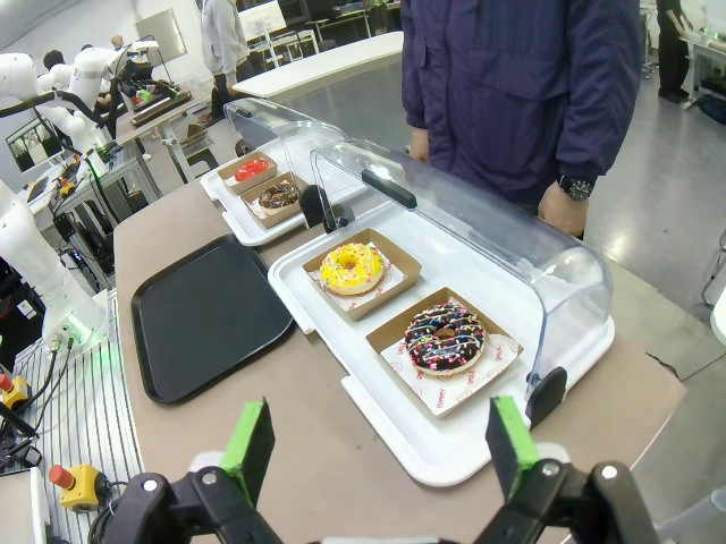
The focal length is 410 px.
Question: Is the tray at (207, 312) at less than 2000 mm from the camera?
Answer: Yes.

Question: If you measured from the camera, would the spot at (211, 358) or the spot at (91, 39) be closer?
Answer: The spot at (211, 358).

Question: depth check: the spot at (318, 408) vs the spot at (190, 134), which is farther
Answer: The spot at (190, 134).

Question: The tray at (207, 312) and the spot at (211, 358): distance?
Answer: 107 mm.

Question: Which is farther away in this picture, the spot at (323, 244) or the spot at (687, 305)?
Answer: The spot at (687, 305).

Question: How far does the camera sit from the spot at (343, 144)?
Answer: 584 mm.

